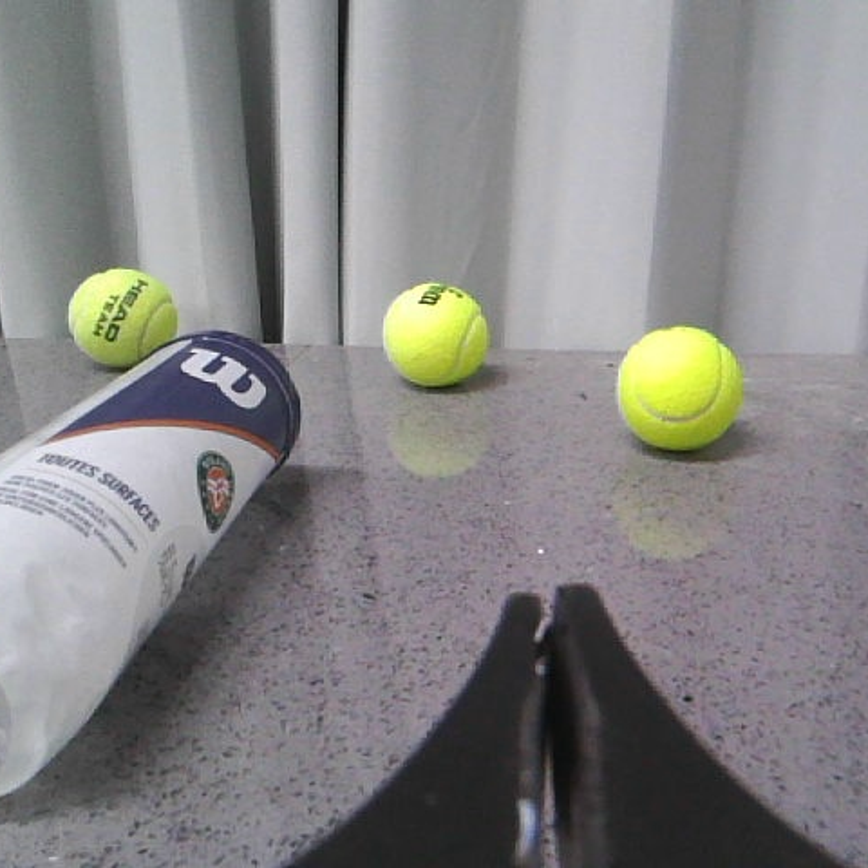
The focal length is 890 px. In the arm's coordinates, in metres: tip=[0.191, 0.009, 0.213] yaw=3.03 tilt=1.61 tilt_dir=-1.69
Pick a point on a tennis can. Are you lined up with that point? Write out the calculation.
Tennis can: at (113, 525)
Going straight down, the gripper lands: below the picture
Error right in the picture ~ -0.135 m
Error up in the picture ~ 0.139 m
Picture right, in the arm's axes = (cos(yaw), sin(yaw)) = (cos(3.03), sin(3.03)) = (-0.994, 0.111)
Picture up, in the arm's axes = (-sin(yaw), cos(yaw)) = (-0.111, -0.994)
Move = error right * picture right + error up * picture up = -0.135 * (-0.994, 0.111) + 0.139 * (-0.111, -0.994) = (0.119, -0.153) m
Target = tip + move = (0.191, 0.009) + (0.119, -0.153) = (0.310, -0.144) m
Distance to move = sqrt(0.119**2 + (-0.153)**2) = 0.194 m
Lined up (within 0.02 m)? 0.194 >= 0.02, so no
